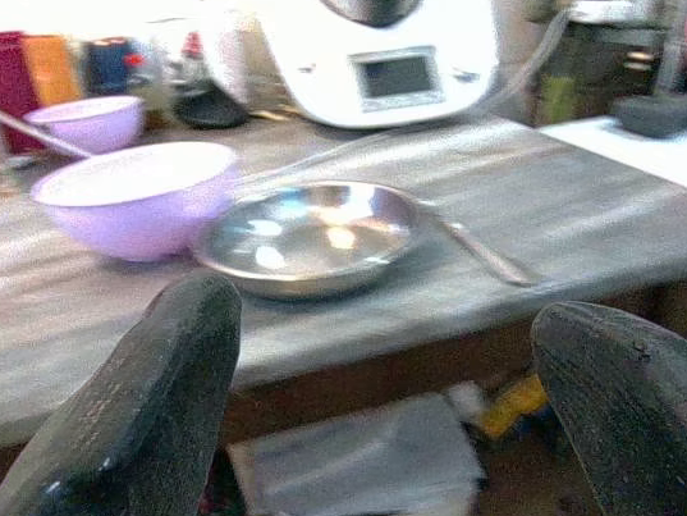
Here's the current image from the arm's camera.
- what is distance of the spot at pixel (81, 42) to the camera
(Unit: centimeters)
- 69.1 centimeters.
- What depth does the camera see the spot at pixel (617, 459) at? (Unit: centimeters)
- 7.4 centimeters.
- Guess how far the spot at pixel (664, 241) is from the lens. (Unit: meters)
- 0.329 meters.
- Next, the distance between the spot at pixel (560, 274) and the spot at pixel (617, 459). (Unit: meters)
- 0.251 meters.
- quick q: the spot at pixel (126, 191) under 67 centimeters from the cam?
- Yes.
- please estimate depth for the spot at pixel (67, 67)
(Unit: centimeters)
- 68.1 centimeters.
